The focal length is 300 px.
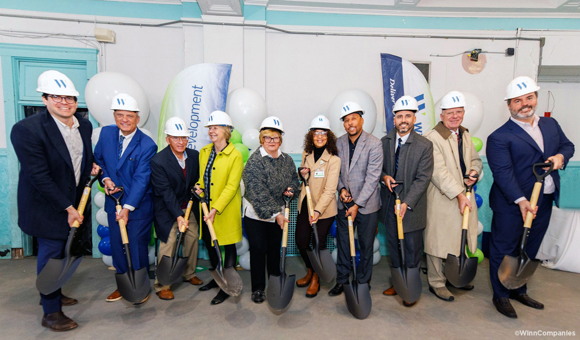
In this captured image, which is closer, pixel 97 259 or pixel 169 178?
pixel 169 178

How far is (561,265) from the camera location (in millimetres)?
3678

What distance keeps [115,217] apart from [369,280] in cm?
243

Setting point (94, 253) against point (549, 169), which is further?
point (94, 253)

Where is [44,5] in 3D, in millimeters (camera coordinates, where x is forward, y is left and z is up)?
(4008, 3314, 2213)

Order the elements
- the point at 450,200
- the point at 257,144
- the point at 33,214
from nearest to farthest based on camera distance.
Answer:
the point at 33,214
the point at 450,200
the point at 257,144

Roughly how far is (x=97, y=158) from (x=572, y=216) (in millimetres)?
5335

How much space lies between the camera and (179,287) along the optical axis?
10.3ft

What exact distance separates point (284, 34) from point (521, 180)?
3.47m

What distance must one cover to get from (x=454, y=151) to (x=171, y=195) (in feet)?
8.76

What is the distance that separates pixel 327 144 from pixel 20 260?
4.45 m

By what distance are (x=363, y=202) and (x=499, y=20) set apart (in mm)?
4070

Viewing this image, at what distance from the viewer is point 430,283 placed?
119 inches

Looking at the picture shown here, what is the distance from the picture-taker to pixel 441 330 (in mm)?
2402

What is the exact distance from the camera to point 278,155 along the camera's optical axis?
2.70 m

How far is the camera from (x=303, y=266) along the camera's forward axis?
151 inches

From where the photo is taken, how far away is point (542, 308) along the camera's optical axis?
2.74m

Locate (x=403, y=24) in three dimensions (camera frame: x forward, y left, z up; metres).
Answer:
(4.48, -1.71, 2.19)

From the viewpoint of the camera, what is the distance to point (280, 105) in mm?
4465

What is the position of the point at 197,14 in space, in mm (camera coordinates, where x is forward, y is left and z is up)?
(4168, 1300, 2182)

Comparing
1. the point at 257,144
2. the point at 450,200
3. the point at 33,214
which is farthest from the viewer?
the point at 257,144

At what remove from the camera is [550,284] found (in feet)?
10.8

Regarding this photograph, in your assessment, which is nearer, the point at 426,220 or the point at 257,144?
the point at 426,220
